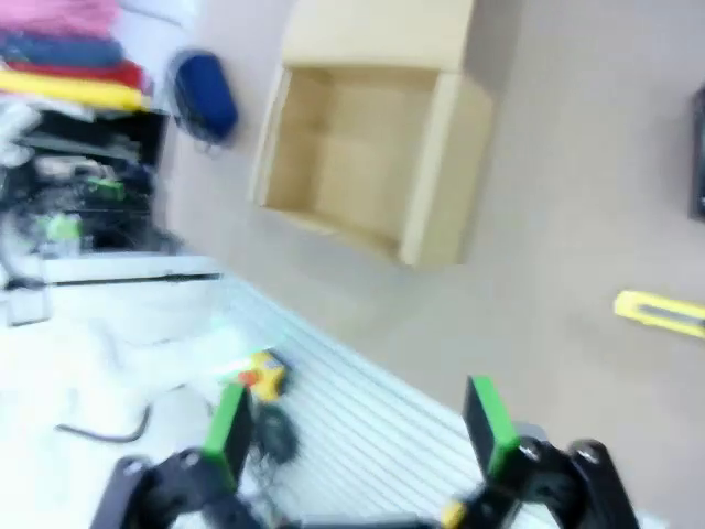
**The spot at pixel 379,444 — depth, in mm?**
672 mm, roughly.

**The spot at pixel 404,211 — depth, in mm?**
448 mm, roughly.

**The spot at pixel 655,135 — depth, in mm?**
266 mm, roughly.

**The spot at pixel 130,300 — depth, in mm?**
1002 mm, roughly.

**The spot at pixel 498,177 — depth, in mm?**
373 mm, roughly.

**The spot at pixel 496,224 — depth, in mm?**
380 mm, roughly.

